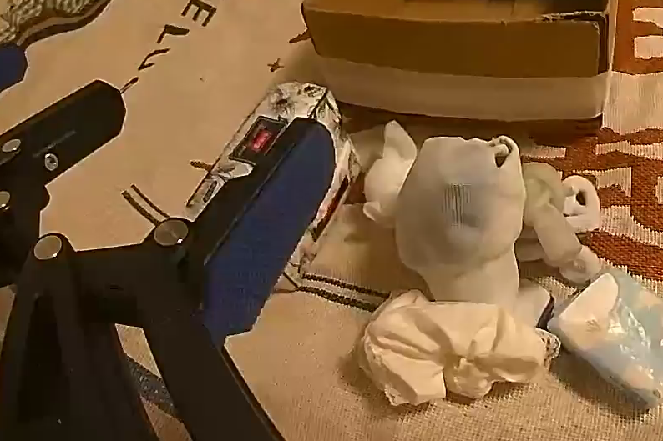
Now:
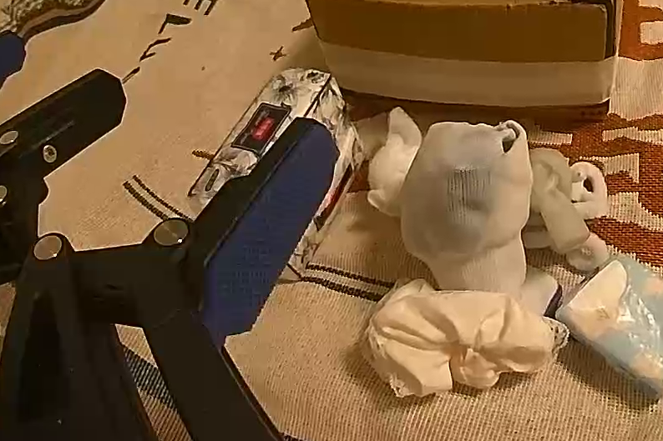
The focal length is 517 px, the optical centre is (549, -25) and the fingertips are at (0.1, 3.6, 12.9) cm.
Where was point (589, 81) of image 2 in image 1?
[583, 95]
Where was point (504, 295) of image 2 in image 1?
[498, 307]
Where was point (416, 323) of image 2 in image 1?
[410, 333]
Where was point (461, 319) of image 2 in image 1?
[455, 330]
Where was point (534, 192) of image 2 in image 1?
[527, 206]
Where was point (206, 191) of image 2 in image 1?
[204, 200]
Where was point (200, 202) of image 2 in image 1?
[199, 208]
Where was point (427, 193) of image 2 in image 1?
[422, 207]
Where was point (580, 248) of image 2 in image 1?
[573, 260]
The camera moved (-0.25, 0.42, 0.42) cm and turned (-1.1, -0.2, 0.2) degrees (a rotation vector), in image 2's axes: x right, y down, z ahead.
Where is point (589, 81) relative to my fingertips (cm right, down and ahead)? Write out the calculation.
In image 1: (583, 95)
Lens distortion: small
Without the rotation = (583, 95) rotated by (1.1, 0.2, -0.2) degrees = (585, 84)
Parallax in x = 585 - 589 = -4 px, too small to triangulate
Depth: about 34.3 cm
Right of the camera: about 2.7 cm
Down from the camera: about 7.2 cm
Offset = (right, down, depth) - fingertips = (2.7, 7.2, 34.3) - (0.1, 3.6, 12.9) = (2.6, 3.6, 21.4) cm
Between the fingers? no
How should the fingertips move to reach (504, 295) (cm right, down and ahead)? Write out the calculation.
In image 1: (498, 307)
Lens distortion: too large to triangulate
Depth: about 21.1 cm
Right of the camera: about -2.2 cm
Down from the camera: about 15.3 cm
Offset = (right, down, depth) - fingertips = (-2.2, 15.3, 21.1) - (0.1, 3.6, 12.9) = (-2.3, 11.7, 8.2) cm
Between the fingers? no
